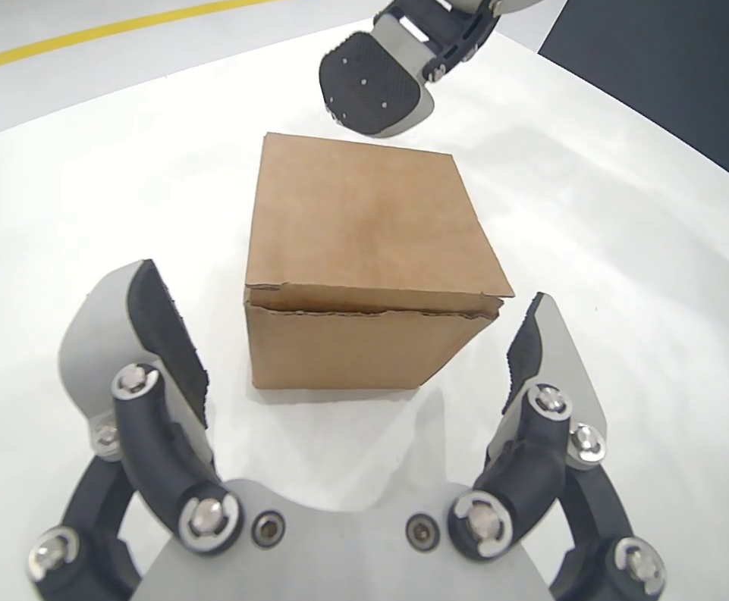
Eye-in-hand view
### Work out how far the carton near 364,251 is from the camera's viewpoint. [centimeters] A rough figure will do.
11 cm

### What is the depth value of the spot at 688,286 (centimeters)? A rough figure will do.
28 cm

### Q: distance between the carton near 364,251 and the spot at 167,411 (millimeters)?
68 mm

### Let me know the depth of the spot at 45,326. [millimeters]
165 mm

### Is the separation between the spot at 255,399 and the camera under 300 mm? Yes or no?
Yes

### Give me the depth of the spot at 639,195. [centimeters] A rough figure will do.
33 cm

